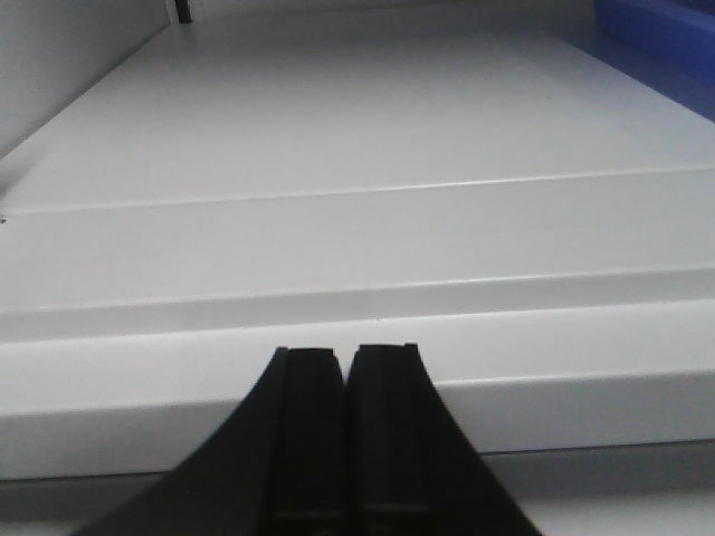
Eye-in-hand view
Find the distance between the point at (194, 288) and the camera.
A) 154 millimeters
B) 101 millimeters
A)
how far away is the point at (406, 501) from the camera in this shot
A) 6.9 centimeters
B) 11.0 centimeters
A)
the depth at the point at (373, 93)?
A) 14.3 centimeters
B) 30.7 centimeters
B)
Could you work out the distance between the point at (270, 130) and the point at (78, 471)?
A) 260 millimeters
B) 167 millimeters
B)
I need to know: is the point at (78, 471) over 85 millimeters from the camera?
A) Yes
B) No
A)
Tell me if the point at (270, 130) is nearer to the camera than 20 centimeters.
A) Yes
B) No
B)
